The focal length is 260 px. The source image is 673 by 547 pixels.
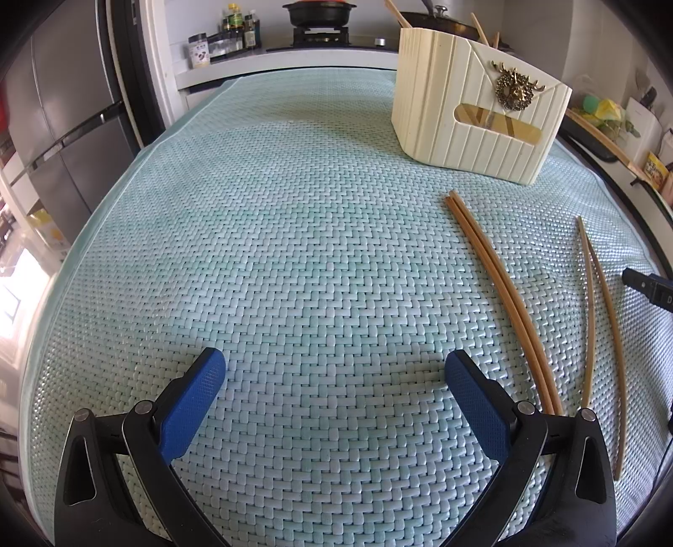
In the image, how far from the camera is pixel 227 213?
0.566ft

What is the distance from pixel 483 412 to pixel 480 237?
0.12 m

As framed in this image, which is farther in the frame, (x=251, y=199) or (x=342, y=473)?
(x=251, y=199)

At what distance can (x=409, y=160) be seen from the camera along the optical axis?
218 mm

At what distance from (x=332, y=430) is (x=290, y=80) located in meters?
0.59

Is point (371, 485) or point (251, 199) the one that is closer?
point (371, 485)

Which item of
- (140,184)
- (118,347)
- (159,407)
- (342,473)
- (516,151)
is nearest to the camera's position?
(159,407)

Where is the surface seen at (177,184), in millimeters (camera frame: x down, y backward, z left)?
(-89, -202, 149)

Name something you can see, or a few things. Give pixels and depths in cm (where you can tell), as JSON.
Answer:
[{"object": "pale green woven mat", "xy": [274, 252], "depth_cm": 15.1}, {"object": "cream ribbed utensil holder", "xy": [475, 113], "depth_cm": 16.2}, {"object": "fridge", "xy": [55, 110]}]

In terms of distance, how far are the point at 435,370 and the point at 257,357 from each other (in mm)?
83

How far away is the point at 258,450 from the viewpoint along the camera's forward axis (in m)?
0.09

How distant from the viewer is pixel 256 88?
1.306 feet

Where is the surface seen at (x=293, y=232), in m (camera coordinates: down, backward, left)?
(-0.029, -0.160, 0.025)

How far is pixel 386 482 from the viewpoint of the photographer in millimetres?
80

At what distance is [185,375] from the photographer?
0.08m

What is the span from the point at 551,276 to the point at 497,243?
0.163 ft

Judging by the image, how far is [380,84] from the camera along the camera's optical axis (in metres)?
0.40

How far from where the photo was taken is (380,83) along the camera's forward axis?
0.40 meters
